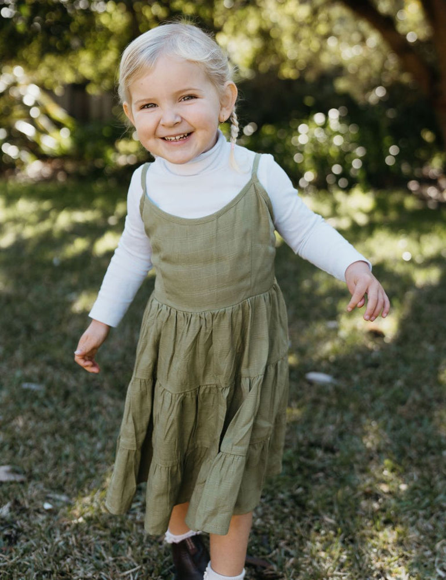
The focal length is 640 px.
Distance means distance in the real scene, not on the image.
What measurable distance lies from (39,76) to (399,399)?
33.0ft

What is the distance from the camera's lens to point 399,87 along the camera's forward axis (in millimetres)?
9727

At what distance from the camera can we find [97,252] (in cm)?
526

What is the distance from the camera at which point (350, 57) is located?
1080 centimetres

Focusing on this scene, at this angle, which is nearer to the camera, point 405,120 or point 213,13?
point 213,13

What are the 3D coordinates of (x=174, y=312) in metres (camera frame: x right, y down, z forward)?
(-0.13, 0.06, 1.77)

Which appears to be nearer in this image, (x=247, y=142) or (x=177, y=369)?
(x=177, y=369)

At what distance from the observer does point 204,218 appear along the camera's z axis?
169cm

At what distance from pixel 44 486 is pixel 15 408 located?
23.2 inches

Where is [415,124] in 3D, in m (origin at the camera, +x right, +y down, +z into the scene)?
(2.79, -2.39, 9.34)

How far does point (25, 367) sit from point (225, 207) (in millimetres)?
1975

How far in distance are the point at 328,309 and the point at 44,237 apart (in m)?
2.82

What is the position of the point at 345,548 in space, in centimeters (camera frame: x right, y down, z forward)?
(40, 85, 212)

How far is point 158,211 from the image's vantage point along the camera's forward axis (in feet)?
5.66

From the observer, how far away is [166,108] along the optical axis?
63.2 inches

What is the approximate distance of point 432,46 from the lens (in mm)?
9164

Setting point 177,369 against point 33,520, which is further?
point 33,520

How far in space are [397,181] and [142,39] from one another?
26.8ft

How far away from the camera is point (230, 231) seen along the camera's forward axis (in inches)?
66.4

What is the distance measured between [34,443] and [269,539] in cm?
105

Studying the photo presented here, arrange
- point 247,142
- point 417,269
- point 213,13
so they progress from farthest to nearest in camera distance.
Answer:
point 247,142 → point 213,13 → point 417,269

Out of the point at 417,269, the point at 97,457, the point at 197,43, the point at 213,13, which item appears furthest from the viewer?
the point at 213,13

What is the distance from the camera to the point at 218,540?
6.00 feet
